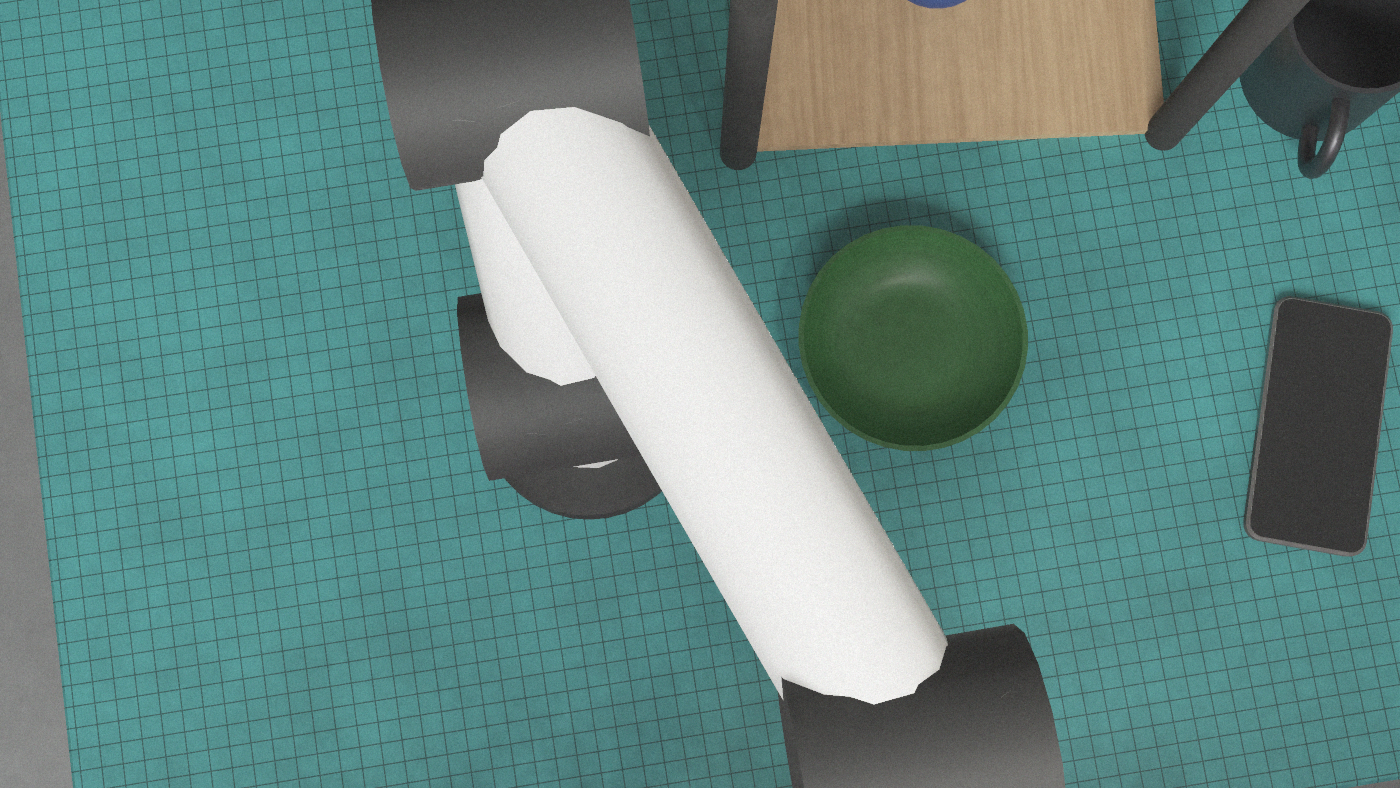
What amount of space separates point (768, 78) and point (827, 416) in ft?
0.660

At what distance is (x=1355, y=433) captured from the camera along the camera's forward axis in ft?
3.439

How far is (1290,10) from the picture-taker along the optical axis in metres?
0.856

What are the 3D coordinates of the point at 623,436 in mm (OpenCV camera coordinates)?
(-37, 20, 882)

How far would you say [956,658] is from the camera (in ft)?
2.427

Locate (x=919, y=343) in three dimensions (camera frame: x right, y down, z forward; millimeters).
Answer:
(126, -29, 1058)

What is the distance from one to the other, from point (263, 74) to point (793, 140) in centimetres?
31.3

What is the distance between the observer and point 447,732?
102.6 cm

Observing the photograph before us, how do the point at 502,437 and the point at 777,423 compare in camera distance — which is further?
the point at 502,437

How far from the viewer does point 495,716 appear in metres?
1.027

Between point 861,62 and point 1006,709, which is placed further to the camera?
point 861,62

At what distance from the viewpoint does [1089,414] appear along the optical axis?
105.7cm

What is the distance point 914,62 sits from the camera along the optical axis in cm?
108.0

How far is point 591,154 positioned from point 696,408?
109 millimetres

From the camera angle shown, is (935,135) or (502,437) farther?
(935,135)

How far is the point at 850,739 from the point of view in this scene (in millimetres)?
717

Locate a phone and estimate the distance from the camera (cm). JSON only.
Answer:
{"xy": [1318, 426], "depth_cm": 104.9}

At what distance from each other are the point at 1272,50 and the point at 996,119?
0.515 feet
